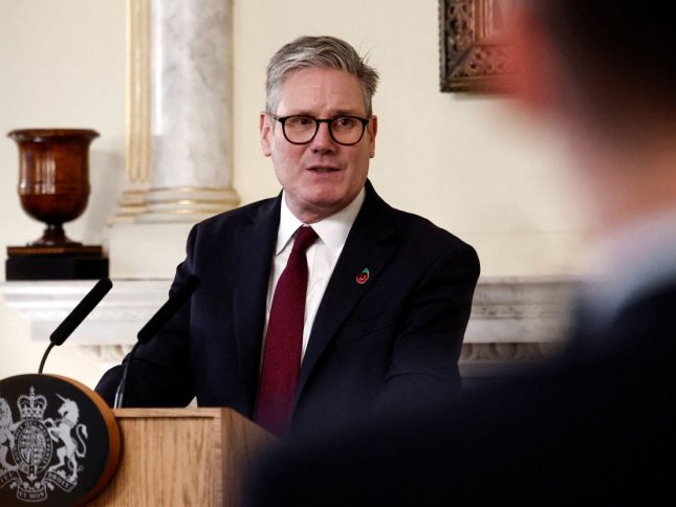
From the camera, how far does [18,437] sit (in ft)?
10.3

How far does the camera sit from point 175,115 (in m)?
11.1

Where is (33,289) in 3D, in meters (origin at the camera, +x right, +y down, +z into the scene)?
(-1.28, 0.15, 10.65)

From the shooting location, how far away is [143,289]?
1047cm

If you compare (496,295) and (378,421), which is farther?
(496,295)

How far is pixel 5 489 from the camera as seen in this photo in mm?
3090

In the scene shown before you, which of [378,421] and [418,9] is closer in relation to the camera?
[378,421]

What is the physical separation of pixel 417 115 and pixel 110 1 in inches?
62.3

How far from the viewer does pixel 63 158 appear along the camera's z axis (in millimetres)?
10686

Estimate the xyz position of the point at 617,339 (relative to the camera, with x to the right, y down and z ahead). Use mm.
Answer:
(137, 42, 1242)

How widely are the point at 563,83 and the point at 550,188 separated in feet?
0.21

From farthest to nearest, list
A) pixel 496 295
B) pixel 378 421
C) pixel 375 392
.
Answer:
1. pixel 496 295
2. pixel 375 392
3. pixel 378 421

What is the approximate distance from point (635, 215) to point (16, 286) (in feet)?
31.5

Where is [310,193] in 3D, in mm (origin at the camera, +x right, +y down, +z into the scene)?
(-61, -136, 5709)

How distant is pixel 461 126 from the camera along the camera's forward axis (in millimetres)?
10883

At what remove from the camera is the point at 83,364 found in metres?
11.3

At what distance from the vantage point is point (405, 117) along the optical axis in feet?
36.2

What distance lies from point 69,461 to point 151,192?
316 inches

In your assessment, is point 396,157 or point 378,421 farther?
point 396,157

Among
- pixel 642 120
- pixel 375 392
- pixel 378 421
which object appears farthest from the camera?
pixel 375 392

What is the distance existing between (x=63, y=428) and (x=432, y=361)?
2.27 metres

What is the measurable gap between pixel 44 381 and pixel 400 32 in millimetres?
7929

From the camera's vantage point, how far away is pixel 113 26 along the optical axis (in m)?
11.5
